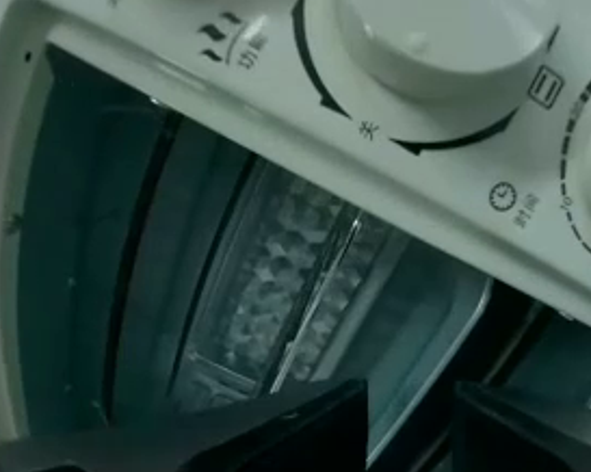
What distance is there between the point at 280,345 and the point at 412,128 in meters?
0.351

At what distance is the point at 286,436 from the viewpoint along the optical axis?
0.227ft

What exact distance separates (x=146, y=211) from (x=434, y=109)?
0.137m

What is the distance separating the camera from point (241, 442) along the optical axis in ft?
0.218

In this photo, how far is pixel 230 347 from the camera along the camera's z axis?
15.27 inches

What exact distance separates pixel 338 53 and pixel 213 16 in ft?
0.086

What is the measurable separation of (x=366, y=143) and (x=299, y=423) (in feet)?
0.215

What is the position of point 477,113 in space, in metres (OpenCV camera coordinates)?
(0.033, -0.023, 0.052)

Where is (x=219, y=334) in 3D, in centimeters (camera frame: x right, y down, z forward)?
(-8.8, 11.0, 38.2)

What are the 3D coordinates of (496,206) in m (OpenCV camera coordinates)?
(0.040, -0.006, 0.057)

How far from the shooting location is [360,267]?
1.068 feet

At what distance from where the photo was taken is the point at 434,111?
0.054 meters

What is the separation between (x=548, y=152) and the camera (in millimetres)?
51

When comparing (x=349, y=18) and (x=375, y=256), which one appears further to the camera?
(x=375, y=256)

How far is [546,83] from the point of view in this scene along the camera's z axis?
0.047 metres

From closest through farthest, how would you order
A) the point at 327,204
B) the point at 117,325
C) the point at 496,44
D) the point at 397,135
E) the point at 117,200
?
the point at 496,44
the point at 397,135
the point at 117,200
the point at 117,325
the point at 327,204

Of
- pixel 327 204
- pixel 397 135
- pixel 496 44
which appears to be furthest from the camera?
pixel 327 204

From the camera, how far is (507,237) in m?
0.058

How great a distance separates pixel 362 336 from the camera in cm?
31.3

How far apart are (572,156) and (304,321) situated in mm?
330

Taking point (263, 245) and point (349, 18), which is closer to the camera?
point (349, 18)

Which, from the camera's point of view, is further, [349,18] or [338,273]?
[338,273]

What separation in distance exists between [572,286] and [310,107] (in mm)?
74
